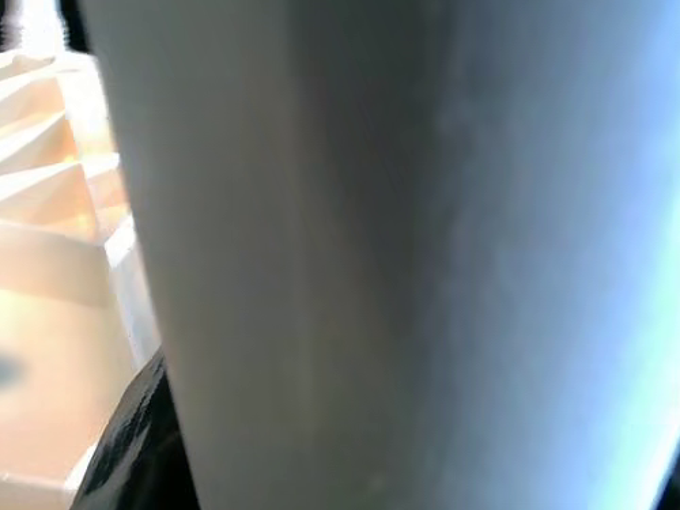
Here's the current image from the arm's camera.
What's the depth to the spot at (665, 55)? From the viewpoint of this photo, the spot at (665, 55) is 46 millimetres away.
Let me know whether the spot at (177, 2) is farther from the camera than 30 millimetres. yes
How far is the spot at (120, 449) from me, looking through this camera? Along the camera's viewing axis, the spot at (120, 449) is 65 millimetres out.
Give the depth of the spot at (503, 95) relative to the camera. Seen from the camera, the spot at (503, 95) lies at a depth of 45 millimetres.
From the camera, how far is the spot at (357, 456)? Along the camera's viewing axis, the spot at (357, 456) is 62 millimetres out.
